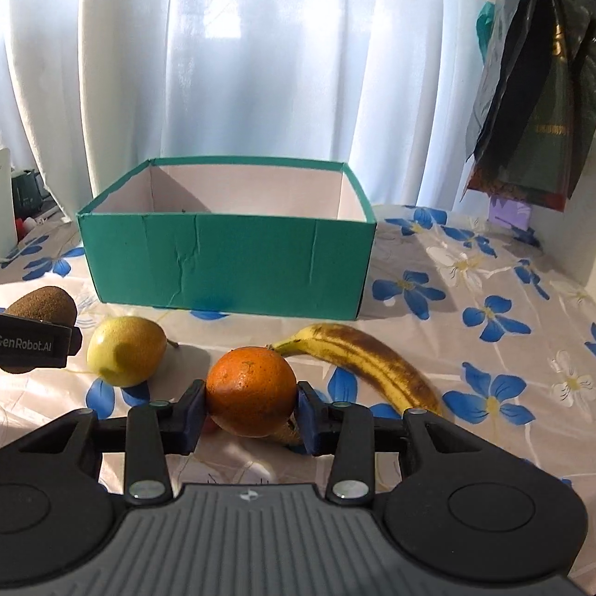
Which side should I shove the pear seen at [127, 348] from, left or right, so it slides out of the frame across the closer side edge?
a: right
b: left
a
Could the robot's hand less easily wrap fully around the glossy-skinned orange seen at [251, 389] than around the teal cardboard box seen at [226, 258]?
a: no
b: yes
a
If the glossy-skinned orange seen at [251, 389] and the spotted banana seen at [364, 359] swapped places, would the glossy-skinned orange seen at [251, 389] end up farther left in the picture?
a: no
b: yes
a
In a re-render with exponential distance fog, which would show stronger contrast, the glossy-skinned orange seen at [251, 389] or the spotted banana seen at [364, 359]?
a: the spotted banana
b: the glossy-skinned orange
b
If a box is put right beside the pear seen at [127, 348] on its left-hand side in the picture, is it horizontally closer to the spotted banana seen at [364, 359] than the pear seen at [127, 348] is?
a: no
b: yes
a
